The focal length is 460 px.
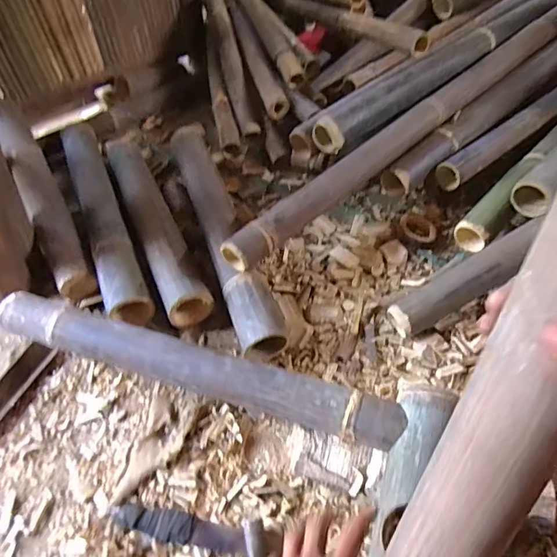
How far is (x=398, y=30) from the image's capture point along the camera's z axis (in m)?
0.94

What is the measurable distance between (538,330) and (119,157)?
953mm

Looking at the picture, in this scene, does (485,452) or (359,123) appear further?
(359,123)

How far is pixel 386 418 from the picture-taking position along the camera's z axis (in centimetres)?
57.1

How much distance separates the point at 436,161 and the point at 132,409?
2.362 ft

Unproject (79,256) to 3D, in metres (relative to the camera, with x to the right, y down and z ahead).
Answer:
(-0.366, -0.040, 0.838)

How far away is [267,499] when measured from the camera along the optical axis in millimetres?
620

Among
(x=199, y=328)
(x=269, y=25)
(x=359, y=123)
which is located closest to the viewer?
(x=199, y=328)

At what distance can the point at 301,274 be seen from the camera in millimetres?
849

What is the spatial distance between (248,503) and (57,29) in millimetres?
1118

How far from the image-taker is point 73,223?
2.903 ft

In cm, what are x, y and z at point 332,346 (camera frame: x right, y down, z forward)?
(9.0, 11.2, 75.4)

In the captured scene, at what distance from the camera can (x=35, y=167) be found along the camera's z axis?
36.50 inches

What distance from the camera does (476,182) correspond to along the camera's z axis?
89.1cm

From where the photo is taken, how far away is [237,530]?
598 mm

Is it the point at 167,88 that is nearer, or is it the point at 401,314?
the point at 401,314

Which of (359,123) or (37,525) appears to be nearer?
(37,525)

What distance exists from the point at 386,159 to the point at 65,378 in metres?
0.69

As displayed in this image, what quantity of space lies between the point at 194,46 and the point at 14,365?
970mm

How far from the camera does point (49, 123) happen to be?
1.20m

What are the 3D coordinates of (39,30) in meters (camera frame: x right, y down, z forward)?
(-0.556, -0.577, 1.063)

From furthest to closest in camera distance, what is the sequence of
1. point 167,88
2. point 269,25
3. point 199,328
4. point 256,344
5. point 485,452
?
point 167,88
point 269,25
point 199,328
point 256,344
point 485,452

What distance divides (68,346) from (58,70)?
0.81m
